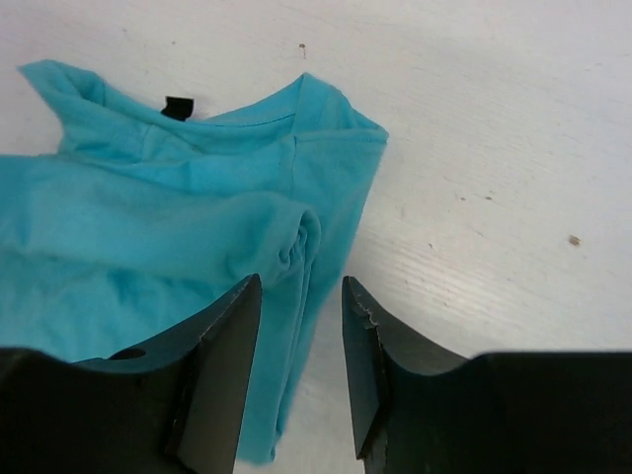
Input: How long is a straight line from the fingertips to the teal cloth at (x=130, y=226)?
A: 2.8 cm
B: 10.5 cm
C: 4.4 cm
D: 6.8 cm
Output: B
